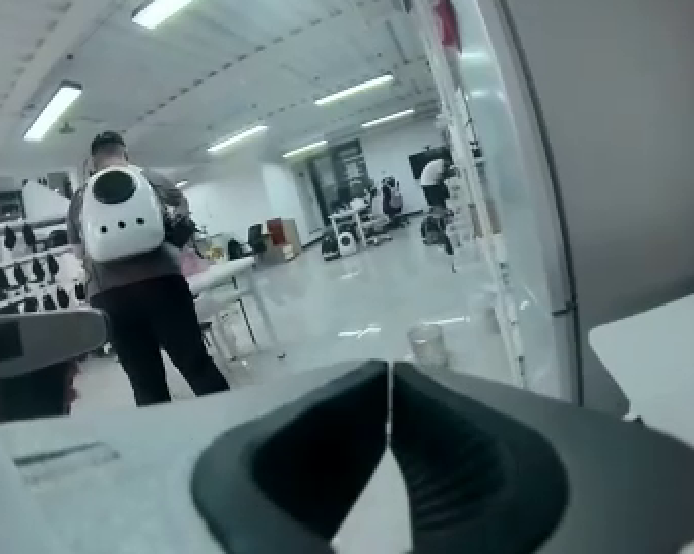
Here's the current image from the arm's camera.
### The surface at (363, 117) is how far from the surface at (273, 190), in feet?
5.1

### How far into the scene is the surface at (363, 117), counting from the camera, in feet?
12.3

### Of the surface at (302, 96) and the surface at (680, 237), which has the smaller depth?
surface at (680, 237)

### From the camera, how far is the surface at (342, 229), in feet?
13.6

### Distance of the surface at (579, 29) from the lens, in feet?
1.1

### How far is the surface at (408, 74) from me, looking through this camera, in feet?
11.3

### How much is the distance from the surface at (302, 96) to the surface at (342, 229), in feet?
6.2

